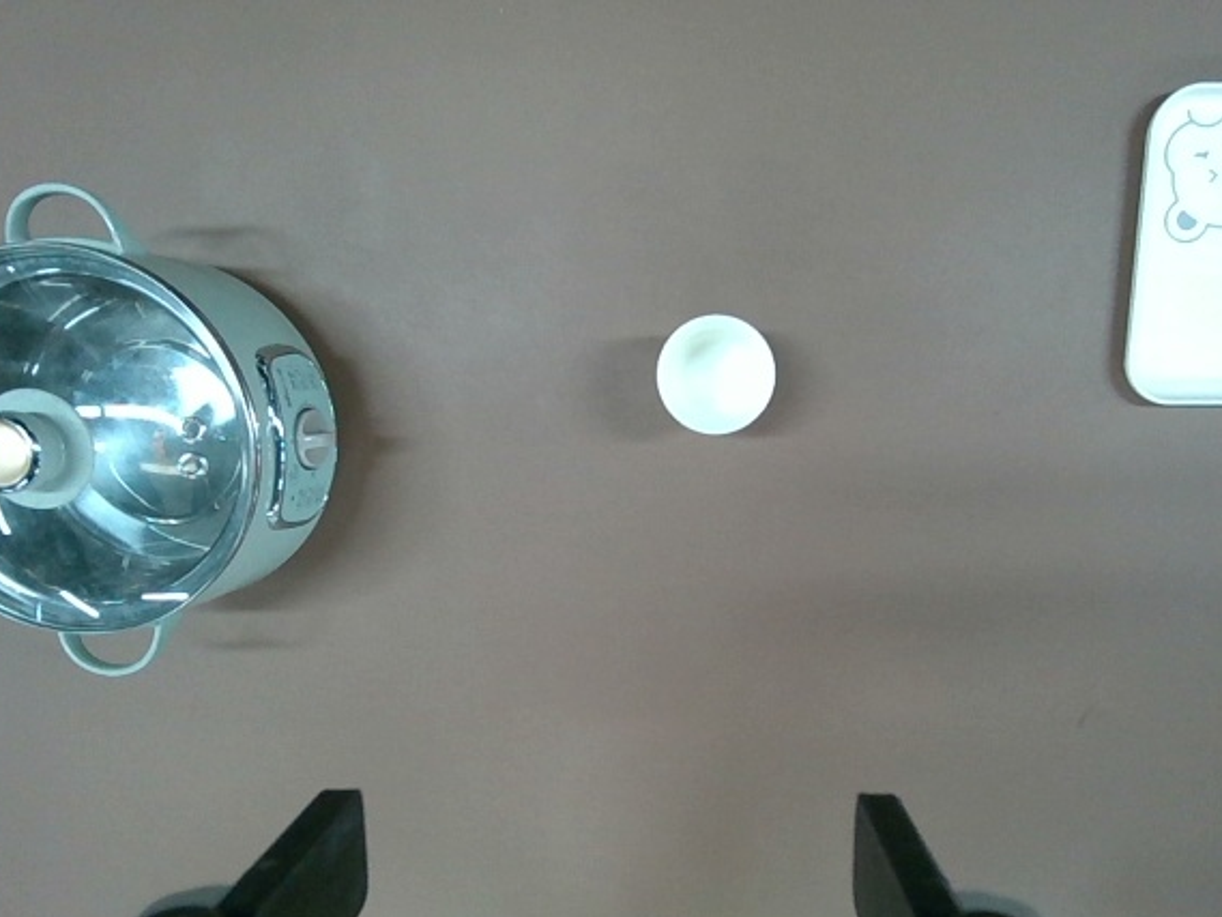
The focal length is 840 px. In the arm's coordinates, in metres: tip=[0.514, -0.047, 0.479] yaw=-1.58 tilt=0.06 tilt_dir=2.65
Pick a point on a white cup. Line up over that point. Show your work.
White cup: at (714, 374)
Spot straight below the gripper: (665, 518)
Offset right in the picture ≈ 0.037 m
Offset up in the picture ≈ 0.106 m
Picture right, in the arm's axes = (cos(yaw), sin(yaw)) = (cos(-1.58), sin(-1.58)) = (-0.009, -1.000)
Picture up, in the arm's axes = (-sin(yaw), cos(yaw)) = (1.000, -0.009)
Move = offset right * picture right + offset up * picture up = 0.037 * (-0.009, -1.000) + 0.106 * (1.000, -0.009) = (0.106, -0.038) m
New position = tip + move = (0.514, -0.047) + (0.106, -0.038) = (0.620, -0.085) m
Length of the move = sqrt(0.106^2 + (-0.038)^2) = 0.113 m
Lined up already (within 0.02 m)? 0.113 >= 0.02, so no
